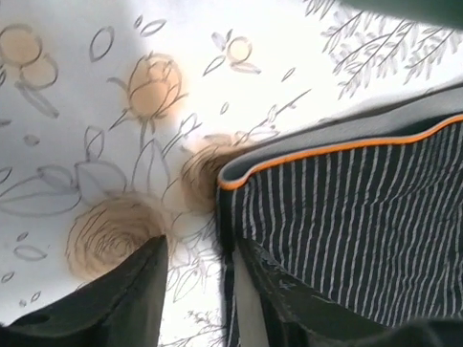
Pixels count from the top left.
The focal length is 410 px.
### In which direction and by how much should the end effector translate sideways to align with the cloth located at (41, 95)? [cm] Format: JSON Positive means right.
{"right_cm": -4.3}

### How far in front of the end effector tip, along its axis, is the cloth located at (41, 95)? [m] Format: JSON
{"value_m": 0.014}

